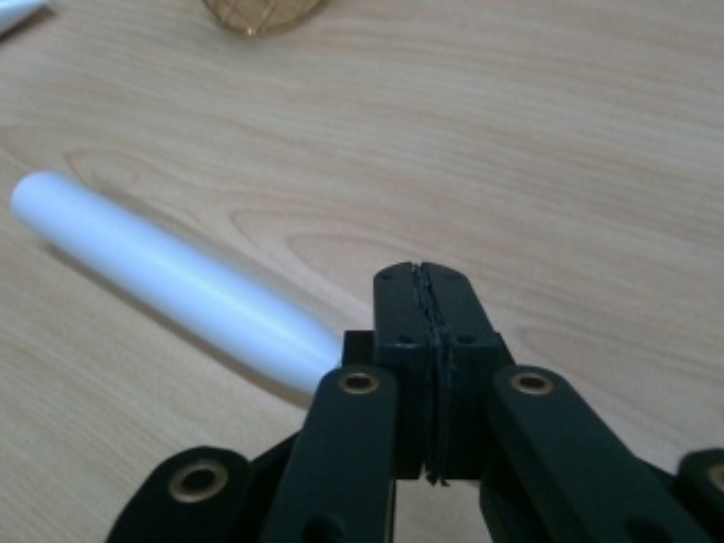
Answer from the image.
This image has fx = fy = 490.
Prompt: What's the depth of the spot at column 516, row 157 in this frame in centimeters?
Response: 18.9

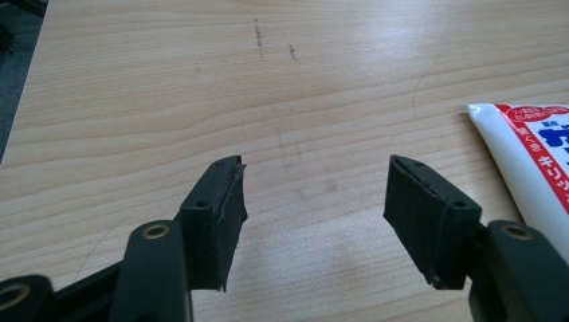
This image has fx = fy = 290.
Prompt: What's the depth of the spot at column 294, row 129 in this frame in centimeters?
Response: 16.6

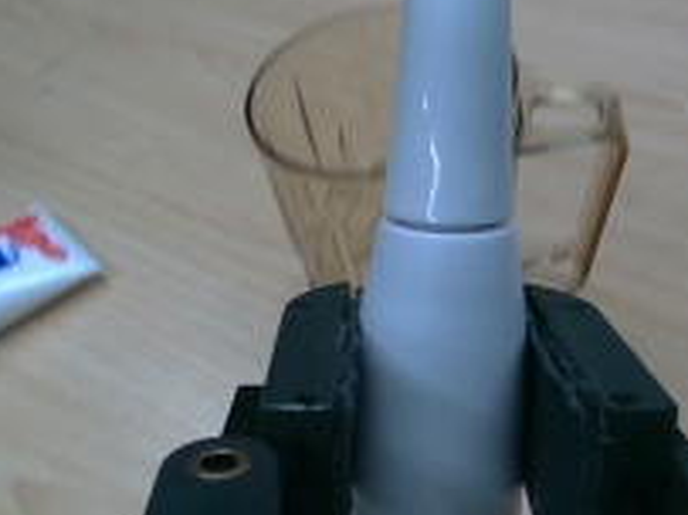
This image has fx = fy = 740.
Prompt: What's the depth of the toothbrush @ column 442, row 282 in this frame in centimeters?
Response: 8.5

